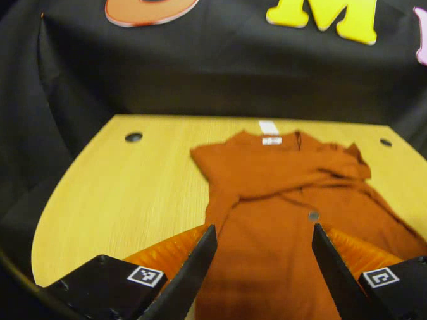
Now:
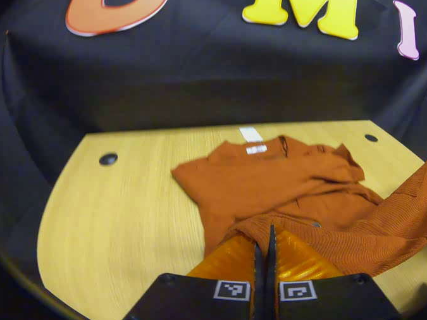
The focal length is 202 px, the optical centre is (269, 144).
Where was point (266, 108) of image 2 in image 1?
[286, 105]
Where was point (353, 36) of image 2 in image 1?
[372, 41]
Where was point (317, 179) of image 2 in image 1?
[323, 172]
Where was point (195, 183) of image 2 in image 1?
[210, 163]
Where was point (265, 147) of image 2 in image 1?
[280, 140]
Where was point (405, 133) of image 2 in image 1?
[423, 142]
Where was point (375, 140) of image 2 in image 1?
[389, 145]
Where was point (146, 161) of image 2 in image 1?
[168, 142]
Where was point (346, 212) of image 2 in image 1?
[346, 206]
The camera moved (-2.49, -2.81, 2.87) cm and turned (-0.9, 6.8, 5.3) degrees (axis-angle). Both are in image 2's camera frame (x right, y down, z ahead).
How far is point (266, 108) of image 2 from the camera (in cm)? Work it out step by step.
In image 1: (286, 105)
Lens distortion: too large to triangulate
Estimated depth ≈ 56.7 cm
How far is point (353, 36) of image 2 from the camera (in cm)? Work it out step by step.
In image 1: (372, 41)
Lens distortion: too large to triangulate
Estimated depth ≈ 46.3 cm
